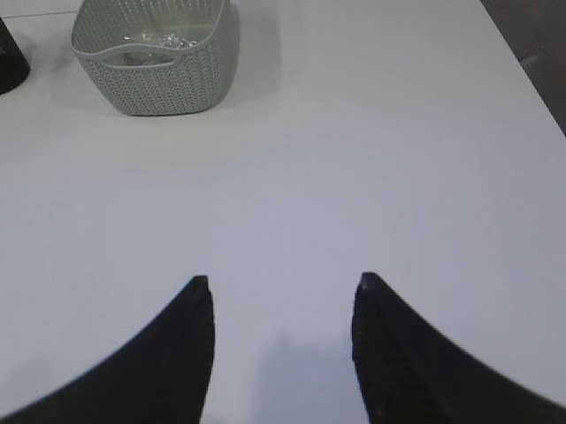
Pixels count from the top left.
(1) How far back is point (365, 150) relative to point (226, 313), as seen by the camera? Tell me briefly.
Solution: By about 99 mm.
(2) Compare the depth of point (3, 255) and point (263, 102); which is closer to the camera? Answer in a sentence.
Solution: Point (3, 255) is the nearer one.
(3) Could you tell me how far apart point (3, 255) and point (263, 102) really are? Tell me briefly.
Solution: Roughly 297 mm in a straight line.
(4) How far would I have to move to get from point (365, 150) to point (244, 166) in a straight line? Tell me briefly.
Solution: About 125 mm, straight-line.
